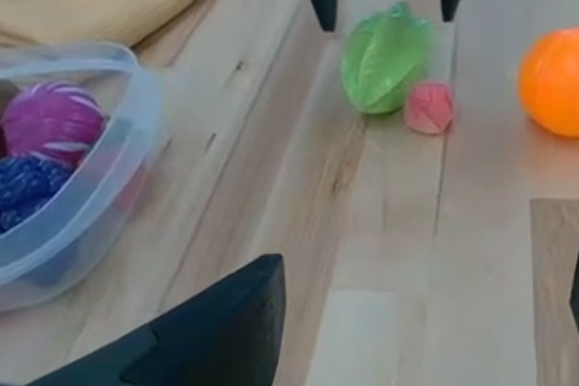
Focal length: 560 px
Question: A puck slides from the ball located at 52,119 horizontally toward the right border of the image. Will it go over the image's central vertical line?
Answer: Yes.

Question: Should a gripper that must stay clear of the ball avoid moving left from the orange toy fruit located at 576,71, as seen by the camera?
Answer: Yes.

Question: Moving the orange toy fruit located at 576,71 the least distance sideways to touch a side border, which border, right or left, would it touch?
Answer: Right.

